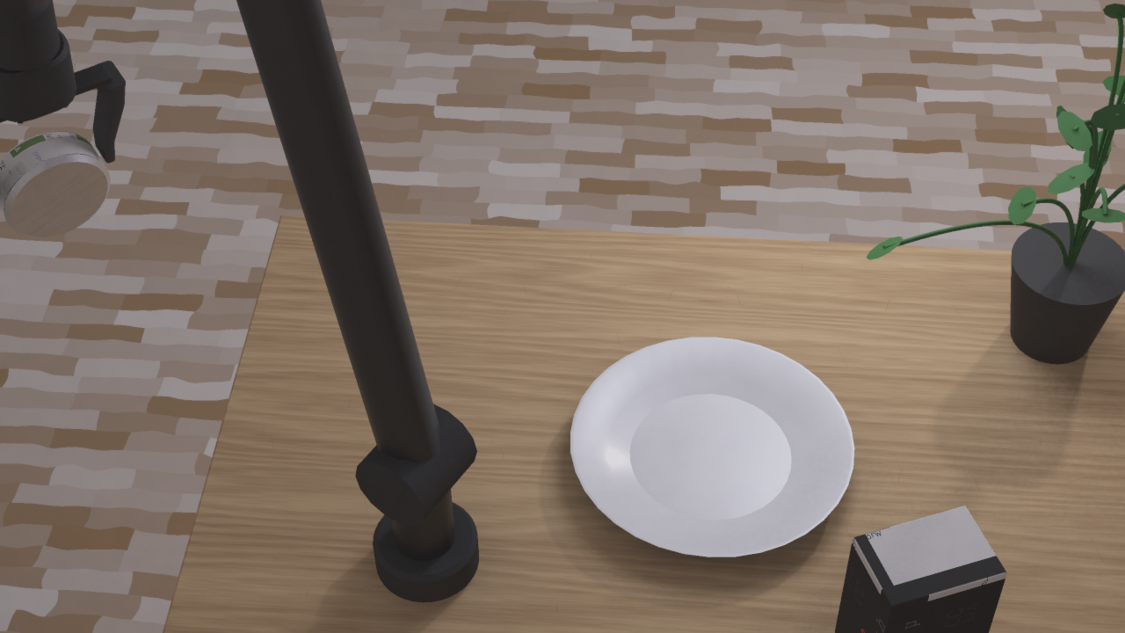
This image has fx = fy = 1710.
Width-wise, the plate comes in at 0.8 ft.
